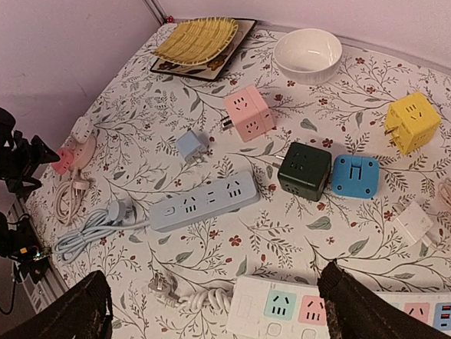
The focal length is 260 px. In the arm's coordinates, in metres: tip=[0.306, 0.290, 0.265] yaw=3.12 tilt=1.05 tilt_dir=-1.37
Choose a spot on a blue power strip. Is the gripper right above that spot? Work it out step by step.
Blue power strip: pixel (204, 201)
Spot straight below the gripper: (286, 292)
Error right in the picture: about -0.103 m
Error up in the picture: about 0.137 m
Picture right, in the arm's axes = (cos(yaw), sin(yaw)) = (cos(3.12), sin(3.12)) = (-1.000, 0.022)
Picture up, in the arm's axes = (-sin(yaw), cos(yaw)) = (-0.022, -1.000)
Move = error right * picture right + error up * picture up = -0.103 * (-1.000, 0.022) + 0.137 * (-0.022, -1.000) = (0.100, -0.139) m
Target = tip + move = (0.306, 0.290) + (0.100, -0.139) = (0.406, 0.151) m
Distance to move = sqrt(0.100^2 + (-0.139)^2) = 0.171 m
Lined up (within 0.02 m)? 0.171 >= 0.02, so no
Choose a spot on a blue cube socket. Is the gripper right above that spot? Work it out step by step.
Blue cube socket: pixel (356, 176)
Spot straight below the gripper: (286, 292)
Error right in the picture: about 0.112 m
Error up in the picture: about 0.130 m
Picture right, in the arm's axes = (cos(yaw), sin(yaw)) = (cos(3.12), sin(3.12)) = (-1.000, 0.022)
Picture up, in the arm's axes = (-sin(yaw), cos(yaw)) = (-0.022, -1.000)
Move = error right * picture right + error up * picture up = 0.112 * (-1.000, 0.022) + 0.130 * (-0.022, -1.000) = (-0.115, -0.128) m
Target = tip + move = (0.306, 0.290) + (-0.115, -0.128) = (0.191, 0.162) m
Distance to move = sqrt((-0.115)^2 + (-0.128)^2) = 0.172 m
Lined up (within 0.02 m)? 0.172 >= 0.02, so no
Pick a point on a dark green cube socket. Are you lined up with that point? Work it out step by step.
Dark green cube socket: pixel (304, 170)
Spot straight below the gripper: (286, 292)
Error right in the picture: about 0.044 m
Error up in the picture: about 0.140 m
Picture right, in the arm's axes = (cos(yaw), sin(yaw)) = (cos(3.12), sin(3.12)) = (-1.000, 0.022)
Picture up, in the arm's axes = (-sin(yaw), cos(yaw)) = (-0.022, -1.000)
Move = error right * picture right + error up * picture up = 0.044 * (-1.000, 0.022) + 0.140 * (-0.022, -1.000) = (-0.047, -0.139) m
Target = tip + move = (0.306, 0.290) + (-0.047, -0.139) = (0.259, 0.151) m
Distance to move = sqrt((-0.047)^2 + (-0.139)^2) = 0.147 m
Lined up (within 0.02 m)? 0.147 >= 0.02, so no
